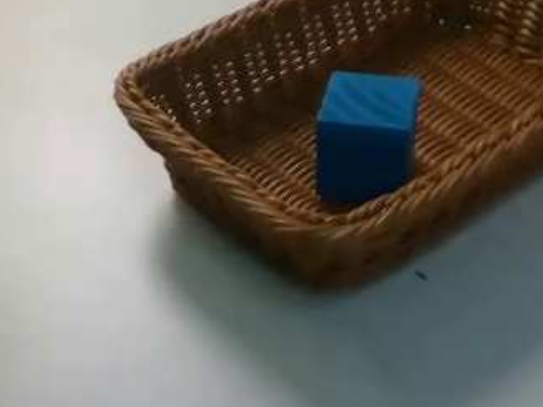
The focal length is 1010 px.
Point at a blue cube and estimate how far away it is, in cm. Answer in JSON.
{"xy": [366, 135], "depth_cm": 53.3}
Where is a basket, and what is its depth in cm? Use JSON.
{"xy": [221, 176], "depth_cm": 50.1}
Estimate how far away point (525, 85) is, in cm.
64.0
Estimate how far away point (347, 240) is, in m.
0.476
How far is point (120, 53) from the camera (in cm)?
70.6
